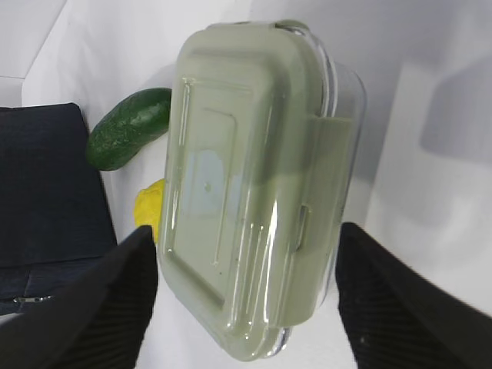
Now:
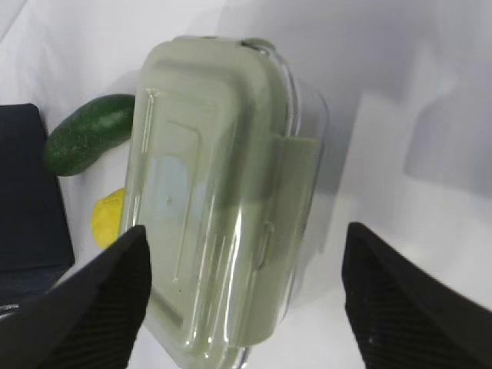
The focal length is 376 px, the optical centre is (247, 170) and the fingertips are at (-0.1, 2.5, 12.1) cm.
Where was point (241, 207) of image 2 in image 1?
[277, 190]
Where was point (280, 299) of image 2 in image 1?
[319, 281]
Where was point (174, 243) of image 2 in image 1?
[213, 228]
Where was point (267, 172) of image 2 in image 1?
[303, 154]
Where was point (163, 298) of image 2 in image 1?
[204, 281]
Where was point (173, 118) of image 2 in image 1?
[209, 105]
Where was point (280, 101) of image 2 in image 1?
[315, 80]
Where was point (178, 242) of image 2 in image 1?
[217, 227]
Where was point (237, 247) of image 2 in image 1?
[274, 230]
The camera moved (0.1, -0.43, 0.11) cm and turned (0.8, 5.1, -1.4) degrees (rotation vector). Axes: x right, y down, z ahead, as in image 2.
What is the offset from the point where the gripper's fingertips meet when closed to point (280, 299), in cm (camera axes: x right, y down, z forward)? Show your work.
In image 1: (319, 281)
Lens distortion: small
Without the rotation = (319, 281) rotated by (-0.8, -5.1, 1.4) degrees = (282, 287)
Shift in y = 287 - 299 = -12 px
Pixels from centre = 287 - 170 = 117 px
Depth = (focal length * move down - pixels from centre * move ahead) / shift = (376 * (-0.43) - 117 * 0.11) / (-12) = (-161.68 - 12.87) / (-12) = -174.55 / (-12) = 14.5 cm
Right of the camera = (x - centre x) * depth / focal length = (280 - 247) * 14.5 / 376 = 1.3 cm
Down from the camera = (y - centre y) * depth / focal length = (299 - 170) * 14.5 / 376 = 5.0 cm
From the fingertips = (right, down, depth) - fingertips = (1.3, 5.0, 14.5) - (-0.1, 2.5, 12.1) = (1.4, 2.5, 2.4) cm
Between the fingers? no
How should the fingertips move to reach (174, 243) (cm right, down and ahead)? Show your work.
In image 1: (213, 228)
Lens distortion: small
Without the rotation = (213, 228) rotated by (-0.8, -5.1, 1.4) degrees = (177, 233)
Shift in y = 233 - 243 = -10 px
Pixels from centre = 233 - 170 = 63 px
Depth = (focal length * move down - pixels from centre * move ahead) / shift = (376 * (-0.43) - 63 * 0.11) / (-10) = (-161.68 - 6.93) / (-10) = -168.61 / (-10) = 16.9 cm
Right of the camera = (x - centre x) * depth / focal length = (174 - 247) * 16.9 / 376 = -3.3 cm
Down from the camera = (y - centre y) * depth / focal length = (243 - 170) * 16.9 / 376 = 3.3 cm
From the fingertips = (right, down, depth) - fingertips = (-3.3, 3.3, 16.9) - (-0.1, 2.5, 12.1) = (-3.2, 0.8, 4.8) cm
Between the fingers? no
